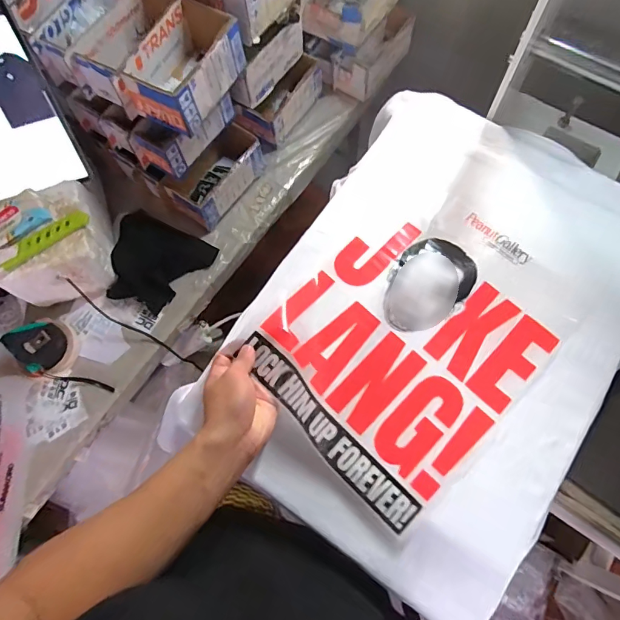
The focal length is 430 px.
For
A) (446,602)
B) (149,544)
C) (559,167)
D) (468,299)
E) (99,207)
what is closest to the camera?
(149,544)

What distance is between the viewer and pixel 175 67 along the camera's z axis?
646 millimetres

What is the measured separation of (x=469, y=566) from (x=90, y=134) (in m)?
0.806

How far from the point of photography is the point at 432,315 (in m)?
0.535

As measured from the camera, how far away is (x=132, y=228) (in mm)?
722

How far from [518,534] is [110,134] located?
2.476 ft

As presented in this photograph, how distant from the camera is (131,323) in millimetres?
680

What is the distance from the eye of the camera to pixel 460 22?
75.9 centimetres

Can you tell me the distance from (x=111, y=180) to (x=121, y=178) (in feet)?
0.067

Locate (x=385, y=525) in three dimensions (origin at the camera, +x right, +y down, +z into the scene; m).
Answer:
(0.081, 0.231, 0.465)

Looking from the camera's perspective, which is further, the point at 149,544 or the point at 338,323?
the point at 338,323

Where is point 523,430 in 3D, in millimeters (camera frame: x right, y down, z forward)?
(239, 135, 485)

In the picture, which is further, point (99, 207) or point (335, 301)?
point (99, 207)

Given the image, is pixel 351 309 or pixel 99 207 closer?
pixel 351 309

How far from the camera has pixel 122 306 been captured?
2.274 ft

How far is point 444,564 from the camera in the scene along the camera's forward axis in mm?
456

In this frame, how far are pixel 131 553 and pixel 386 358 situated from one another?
0.324m

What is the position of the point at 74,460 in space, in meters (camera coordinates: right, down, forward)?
(-0.347, 0.221, 0.637)

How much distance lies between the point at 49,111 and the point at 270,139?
32.9 centimetres

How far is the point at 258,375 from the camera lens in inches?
19.30

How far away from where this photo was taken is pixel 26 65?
0.574m

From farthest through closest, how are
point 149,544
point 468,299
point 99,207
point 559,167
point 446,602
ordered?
point 99,207 → point 559,167 → point 468,299 → point 446,602 → point 149,544

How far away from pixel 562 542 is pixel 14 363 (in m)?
1.062
